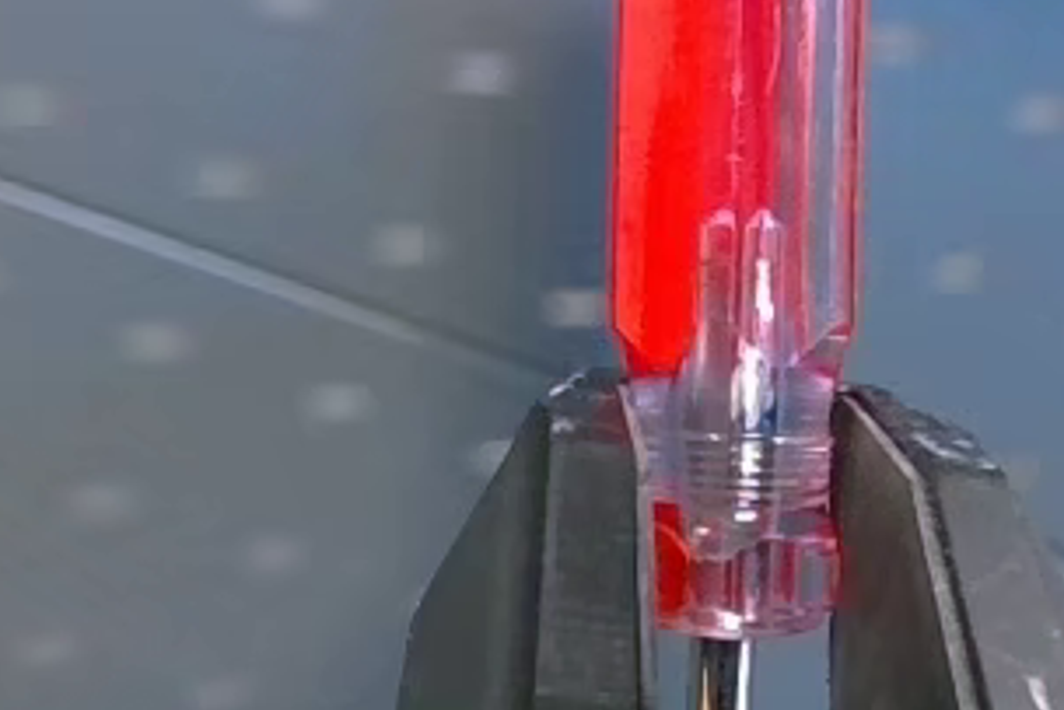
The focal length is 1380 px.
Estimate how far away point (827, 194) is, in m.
0.122
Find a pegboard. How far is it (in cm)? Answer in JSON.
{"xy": [54, 36], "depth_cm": 17.3}
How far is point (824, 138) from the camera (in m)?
0.121
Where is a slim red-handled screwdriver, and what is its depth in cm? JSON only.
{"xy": [736, 36], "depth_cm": 12.0}
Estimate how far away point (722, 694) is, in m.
0.122
